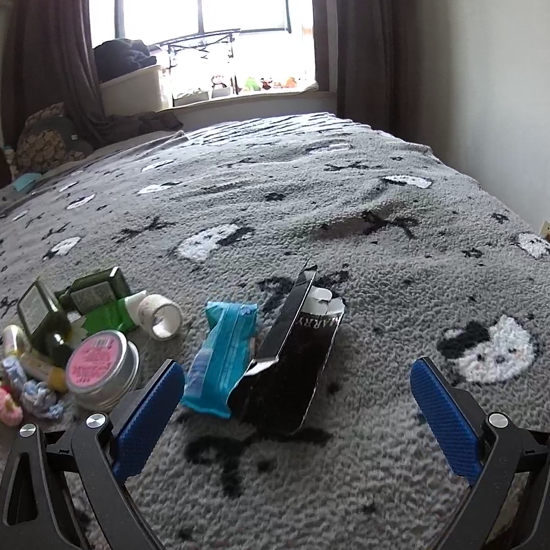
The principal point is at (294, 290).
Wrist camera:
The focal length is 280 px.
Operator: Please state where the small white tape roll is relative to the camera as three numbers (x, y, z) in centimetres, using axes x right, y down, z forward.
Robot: (-10.9, 2.8, 21.0)
